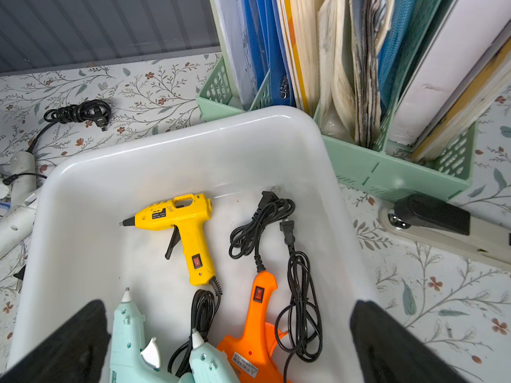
[request] Which way along the left-right axis of the frame is the mint hot melt glue gun at column 139, row 381 from the hand?
[reply] Left.
[request] Toward which side edge of the image should the storage box at column 91, row 257 be moved to line up with the gripper?
[reply] Right.
[request] Seen from the wrist camera, is moving the storage box at column 91, row 257 toward the yellow glue gun at column 182, row 213 a move to the right or to the left?
[reply] Right.
[request] As the frame is displayed, does the mint hot melt glue gun at column 139, row 381 sit down or up from the storage box at column 91, row 257?
[reply] Down.
[request] Moving the mint hot melt glue gun at column 139, row 381 toward the yellow glue gun at column 182, row 213: up or down, as seen in the picture?
[reply] Up.
